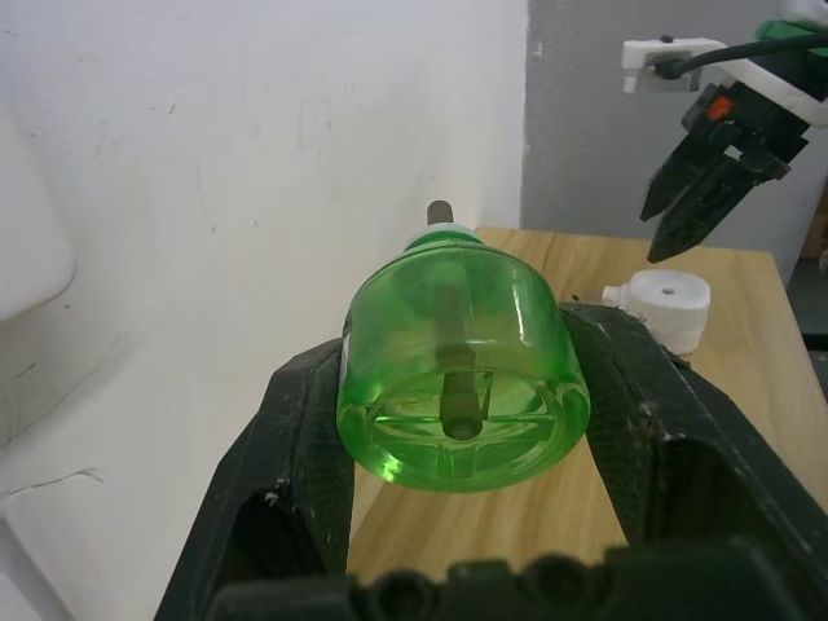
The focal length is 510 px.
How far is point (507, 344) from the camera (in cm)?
7.5
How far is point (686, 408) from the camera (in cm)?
6.5
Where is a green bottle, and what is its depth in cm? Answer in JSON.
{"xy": [463, 397], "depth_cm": 7.9}
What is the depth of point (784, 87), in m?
0.256
